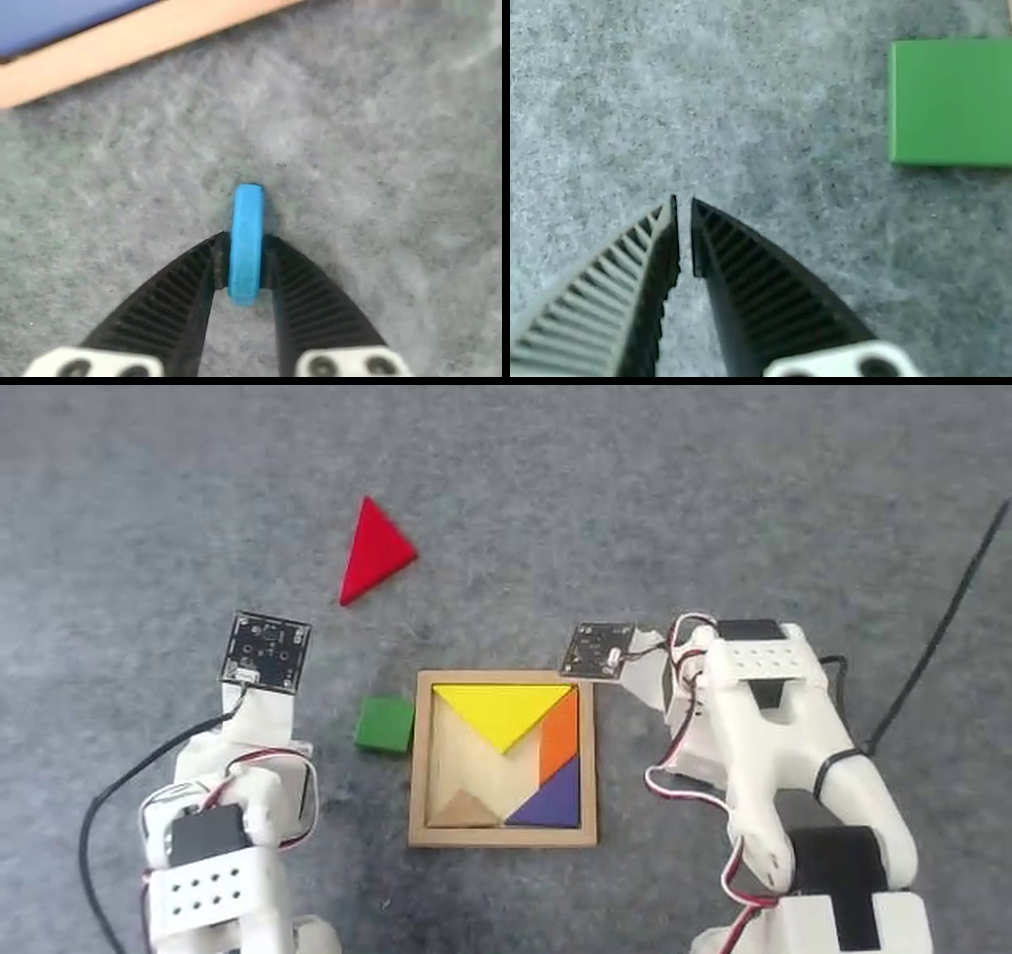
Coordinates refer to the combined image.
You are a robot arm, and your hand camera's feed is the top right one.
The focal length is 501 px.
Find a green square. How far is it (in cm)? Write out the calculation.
Location: (956, 102)
Edges: (959, 39), (959, 165)
Apparent size = 165 − 39 = 126 px
Actual size ≈ 3.3 cm
Distance from the camera = focal length × actual size ÷ apparent size = 501 × 3.3 ÷ 126 = 13.1 cm
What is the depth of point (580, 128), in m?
0.160
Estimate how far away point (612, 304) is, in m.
0.093
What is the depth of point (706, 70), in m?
0.153
